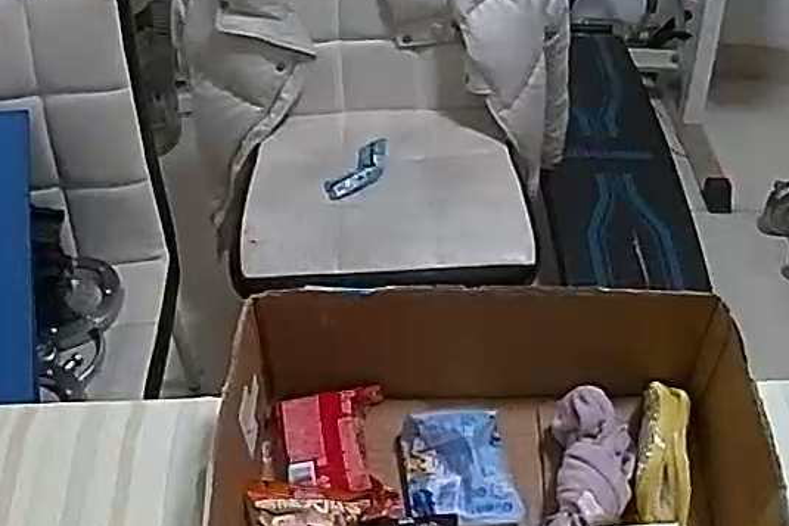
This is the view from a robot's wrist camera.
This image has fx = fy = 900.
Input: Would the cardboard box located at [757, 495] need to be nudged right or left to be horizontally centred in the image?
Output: left
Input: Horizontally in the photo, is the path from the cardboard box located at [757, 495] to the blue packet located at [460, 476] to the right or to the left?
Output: left
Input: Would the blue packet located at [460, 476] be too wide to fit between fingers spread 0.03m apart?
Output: Yes.
